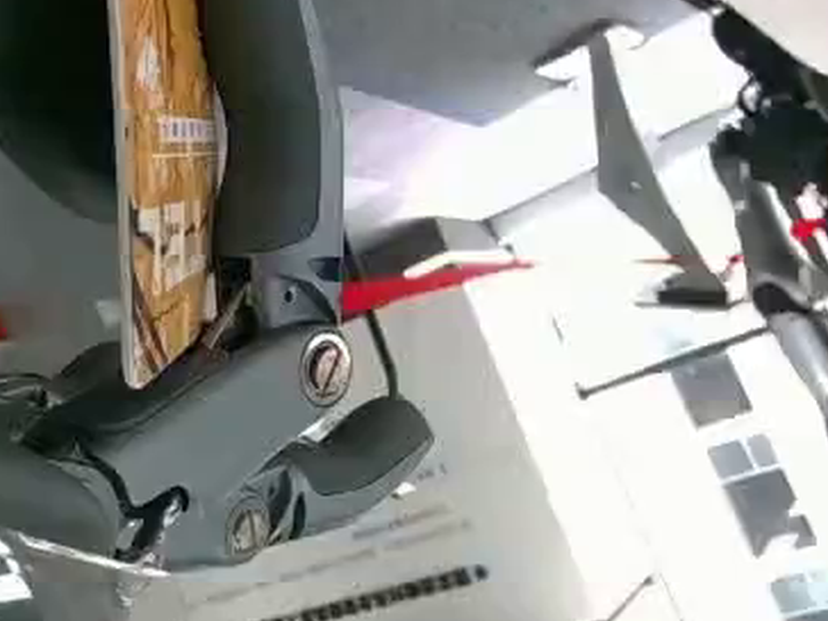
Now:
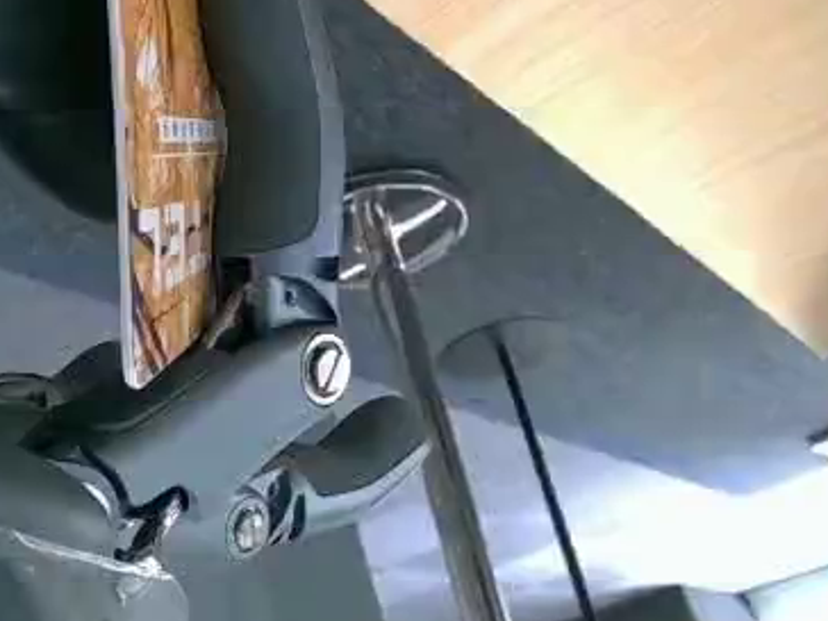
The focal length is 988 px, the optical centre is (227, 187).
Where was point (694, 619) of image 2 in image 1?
[445, 245]
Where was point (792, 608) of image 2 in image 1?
[526, 227]
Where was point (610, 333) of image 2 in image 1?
out of view
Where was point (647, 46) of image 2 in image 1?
out of view
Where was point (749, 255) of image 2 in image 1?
out of view
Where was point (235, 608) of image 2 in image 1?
out of view
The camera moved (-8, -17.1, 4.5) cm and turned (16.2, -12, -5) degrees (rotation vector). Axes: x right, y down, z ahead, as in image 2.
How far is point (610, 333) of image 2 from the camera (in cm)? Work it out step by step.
Match in image 1: out of view, so can't triangulate
Estimated depth: about 235.7 cm
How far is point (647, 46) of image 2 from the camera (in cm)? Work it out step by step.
Match in image 1: out of view, so can't triangulate
Estimated depth: about 28.8 cm
